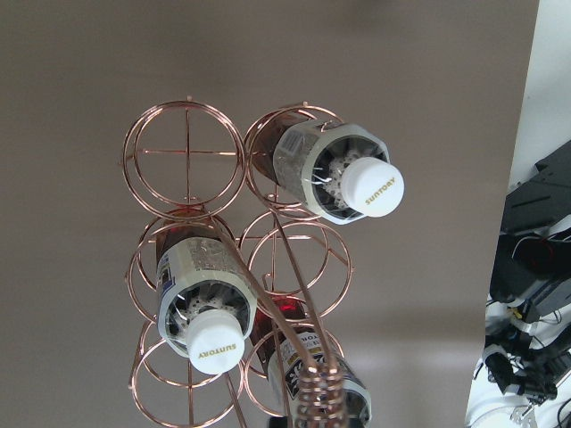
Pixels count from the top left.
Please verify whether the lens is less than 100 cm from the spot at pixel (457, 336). yes
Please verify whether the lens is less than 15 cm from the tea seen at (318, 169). no
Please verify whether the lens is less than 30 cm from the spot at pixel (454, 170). no
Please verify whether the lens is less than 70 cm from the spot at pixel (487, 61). yes
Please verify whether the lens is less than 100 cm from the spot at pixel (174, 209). yes
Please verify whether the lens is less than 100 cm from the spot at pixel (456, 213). yes
